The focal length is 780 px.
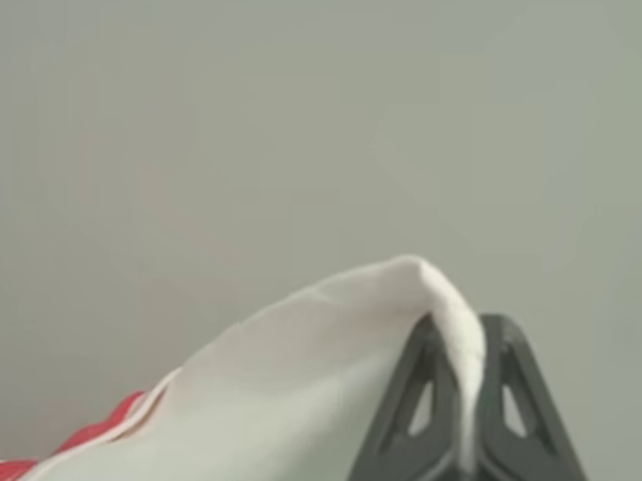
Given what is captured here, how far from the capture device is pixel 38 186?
1.120ft

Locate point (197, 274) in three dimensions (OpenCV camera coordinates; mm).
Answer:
(-50, 14, 329)

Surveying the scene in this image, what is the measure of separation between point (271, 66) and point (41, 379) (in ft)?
0.527

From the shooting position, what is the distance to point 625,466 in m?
0.305

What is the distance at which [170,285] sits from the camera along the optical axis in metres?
0.330

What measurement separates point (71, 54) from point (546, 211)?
8.02 inches

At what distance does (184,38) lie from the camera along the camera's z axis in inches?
12.68

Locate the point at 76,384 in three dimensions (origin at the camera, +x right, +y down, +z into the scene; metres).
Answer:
(-0.100, 0.060, 0.337)

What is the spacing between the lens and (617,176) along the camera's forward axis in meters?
0.284

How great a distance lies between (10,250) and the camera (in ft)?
1.122

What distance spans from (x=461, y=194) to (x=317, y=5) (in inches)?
3.65

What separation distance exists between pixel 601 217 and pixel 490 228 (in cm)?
4.4

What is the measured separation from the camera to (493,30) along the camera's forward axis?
28.9cm

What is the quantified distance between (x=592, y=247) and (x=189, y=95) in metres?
0.173

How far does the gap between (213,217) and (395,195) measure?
0.076m

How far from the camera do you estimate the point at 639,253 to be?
0.286 meters

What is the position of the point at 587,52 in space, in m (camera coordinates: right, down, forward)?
(0.100, -0.071, 0.281)

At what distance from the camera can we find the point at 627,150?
281mm
